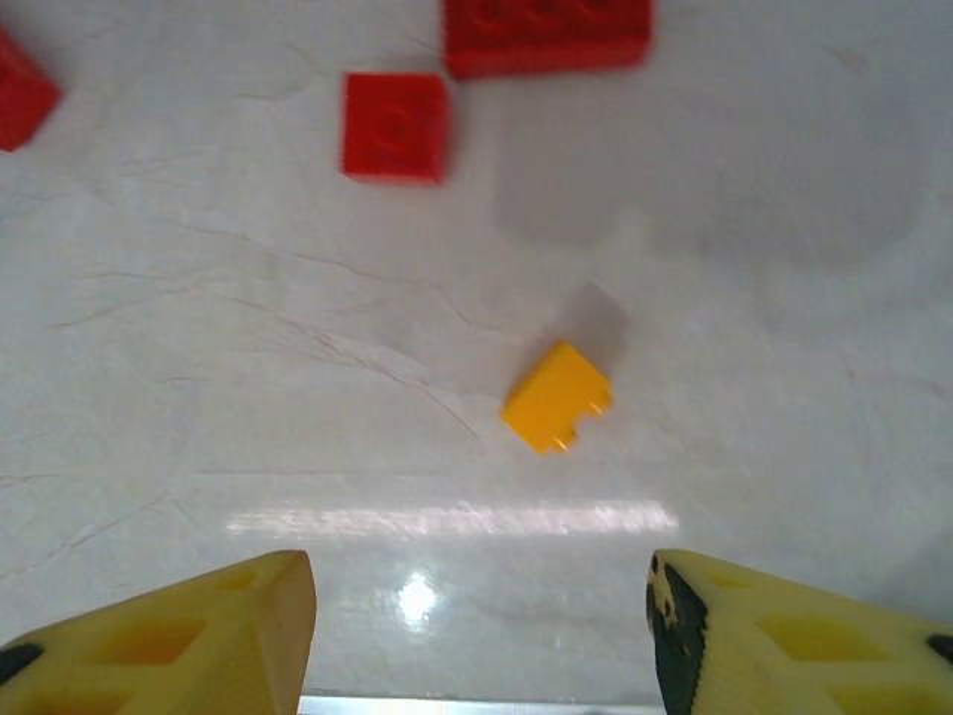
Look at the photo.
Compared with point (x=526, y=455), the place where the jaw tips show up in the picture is lower.
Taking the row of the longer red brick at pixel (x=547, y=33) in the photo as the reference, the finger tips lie below it.
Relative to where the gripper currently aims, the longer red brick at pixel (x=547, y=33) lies 0.8 in right and 3.3 in up.
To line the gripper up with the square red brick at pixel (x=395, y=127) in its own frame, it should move 1.0 in left and 2.2 in up.
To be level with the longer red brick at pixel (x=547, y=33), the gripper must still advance 5.3 in.
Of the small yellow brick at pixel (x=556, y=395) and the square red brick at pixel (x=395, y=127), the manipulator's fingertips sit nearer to the small yellow brick.
